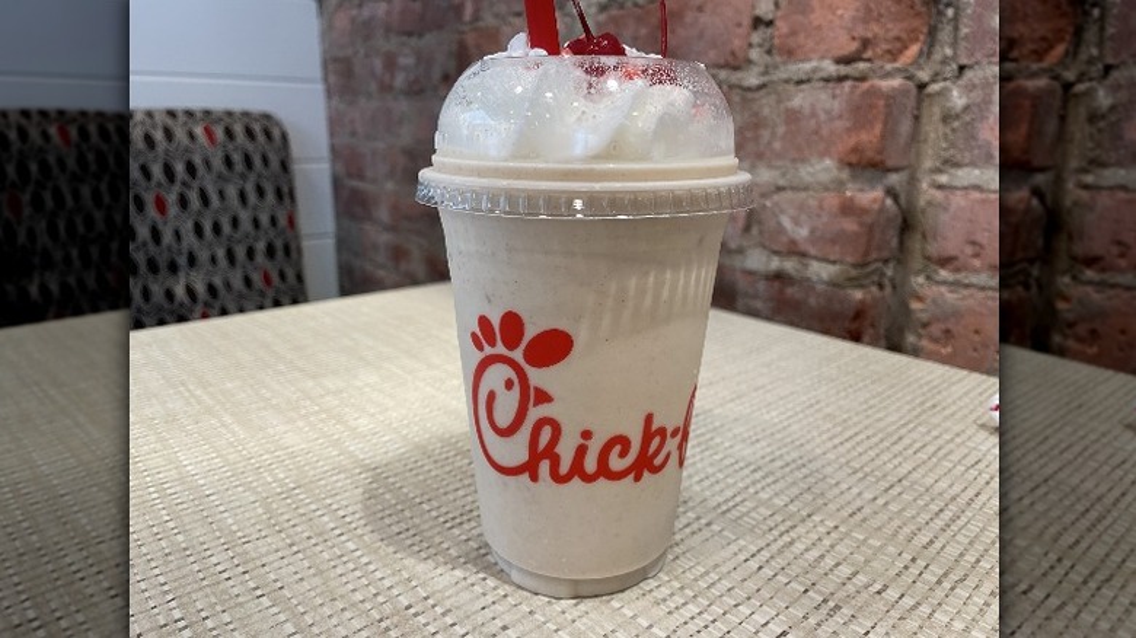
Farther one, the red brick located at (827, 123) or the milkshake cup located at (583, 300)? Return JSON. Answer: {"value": "red brick"}
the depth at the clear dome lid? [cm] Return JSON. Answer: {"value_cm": 34.3}
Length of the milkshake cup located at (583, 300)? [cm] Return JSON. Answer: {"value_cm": 17.3}
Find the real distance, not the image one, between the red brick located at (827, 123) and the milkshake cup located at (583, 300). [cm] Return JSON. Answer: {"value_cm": 37.7}
